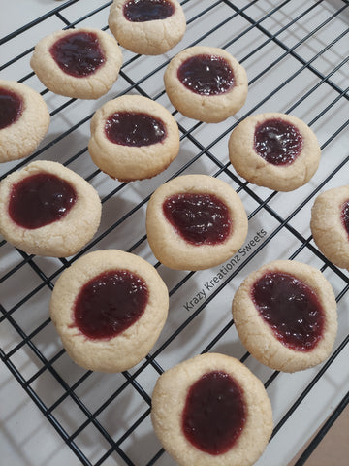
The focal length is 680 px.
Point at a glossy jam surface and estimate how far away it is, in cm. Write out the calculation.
Pixel: (214, 413)
Edges: (209, 453), (218, 371)
Span in the image = √((218 − 209)² + (453 − 371)²) = 82 px
Physical span ≈ 3.0 cm
Depth = focal length × physical span ÷ span in the image = 680 × 3.0 ÷ 82 = 24.9 cm
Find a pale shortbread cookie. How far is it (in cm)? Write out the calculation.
Pixel: (129, 337)
Edges: (107, 249), (110, 371)
Span in the image = √((110 − 107)² + (371 − 249)²) = 122 px
Physical span ≈ 4.6 cm
Depth = focal length × physical span ÷ span in the image = 680 × 4.6 ÷ 122 = 25.6 cm
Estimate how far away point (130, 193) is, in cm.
31.9
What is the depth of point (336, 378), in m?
0.293
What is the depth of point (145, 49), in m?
0.324
